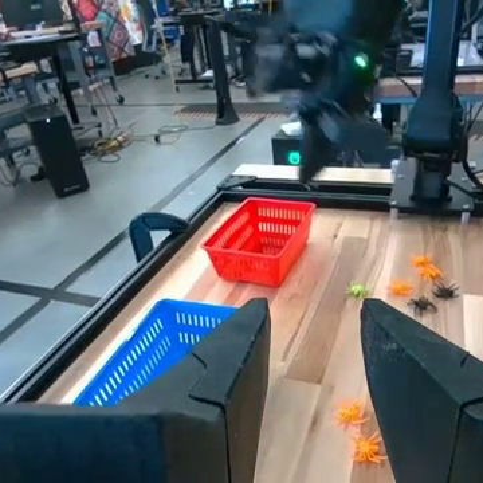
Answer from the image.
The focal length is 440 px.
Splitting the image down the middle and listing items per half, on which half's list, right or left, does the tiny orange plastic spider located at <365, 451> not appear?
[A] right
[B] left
[B] left
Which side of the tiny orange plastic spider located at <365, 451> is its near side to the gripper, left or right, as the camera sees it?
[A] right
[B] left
[B] left
